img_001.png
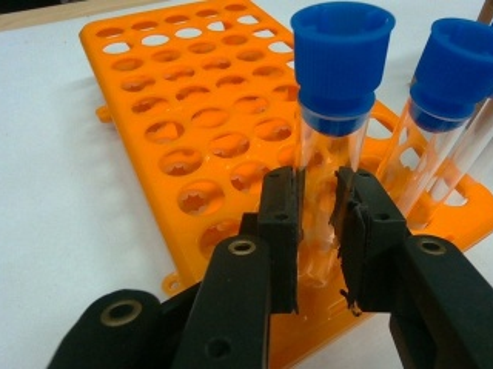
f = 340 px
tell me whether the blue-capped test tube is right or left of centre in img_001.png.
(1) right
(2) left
1
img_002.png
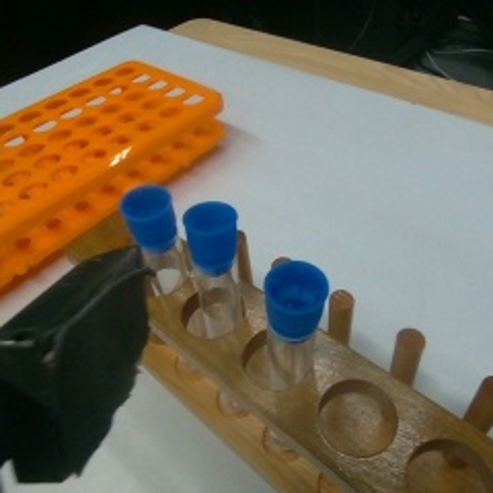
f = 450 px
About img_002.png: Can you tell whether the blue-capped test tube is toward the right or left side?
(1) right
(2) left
2
